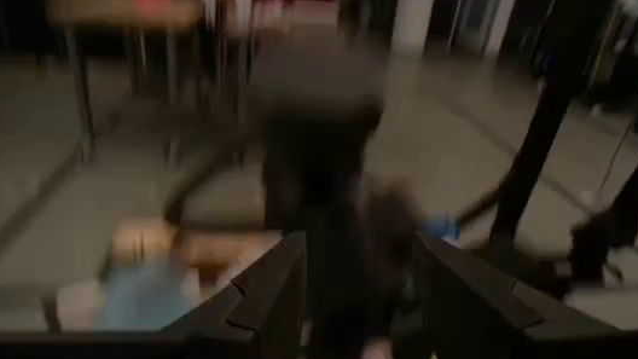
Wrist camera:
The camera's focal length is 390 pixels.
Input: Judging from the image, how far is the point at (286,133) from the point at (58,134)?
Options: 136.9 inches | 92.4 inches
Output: 136.9 inches
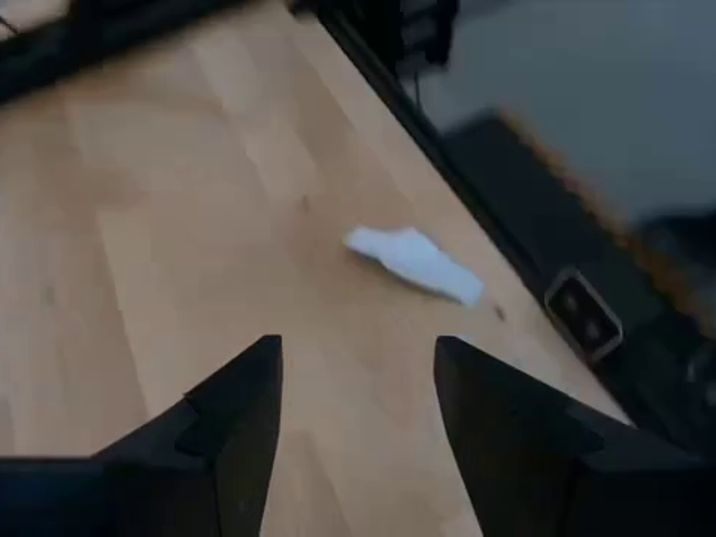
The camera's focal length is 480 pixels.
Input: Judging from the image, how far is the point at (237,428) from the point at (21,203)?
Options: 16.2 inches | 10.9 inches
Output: 16.2 inches
